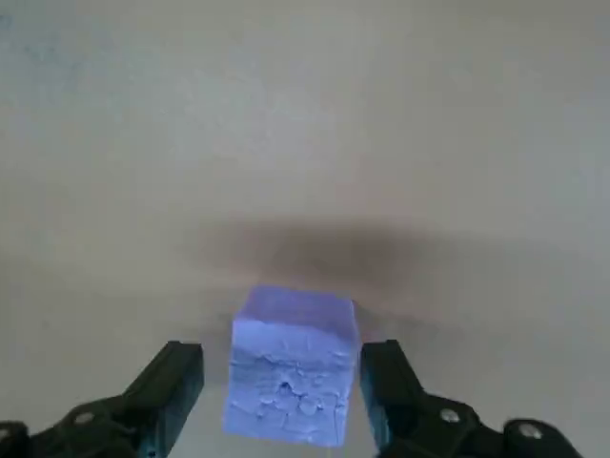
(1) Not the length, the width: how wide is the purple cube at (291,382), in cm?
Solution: I'd put it at 5.7 centimetres.
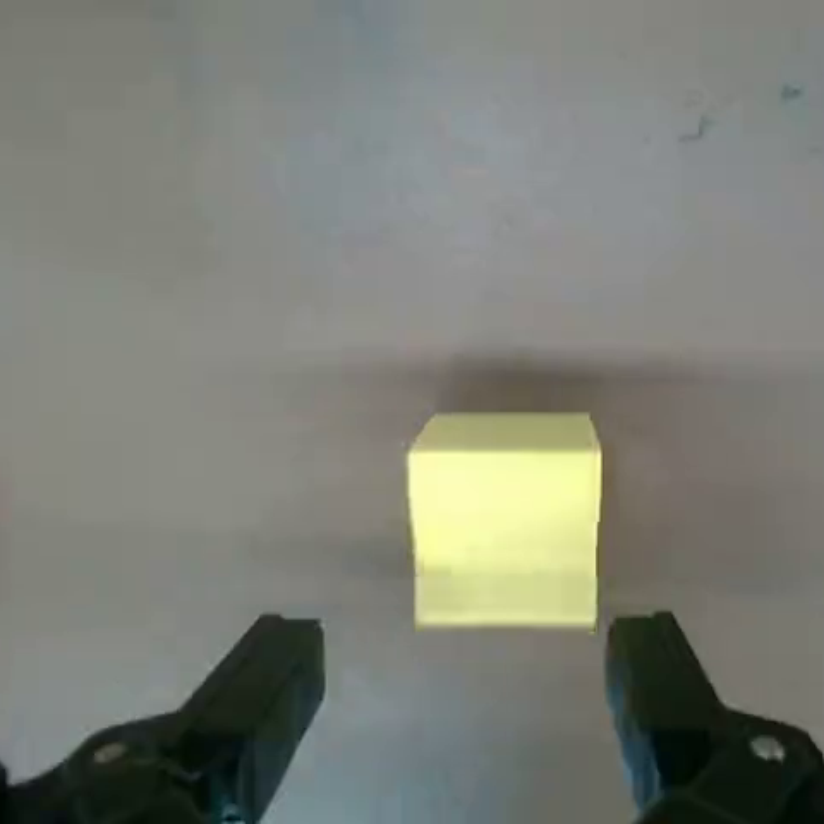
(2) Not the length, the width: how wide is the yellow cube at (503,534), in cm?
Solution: I'd put it at 6.0 centimetres.
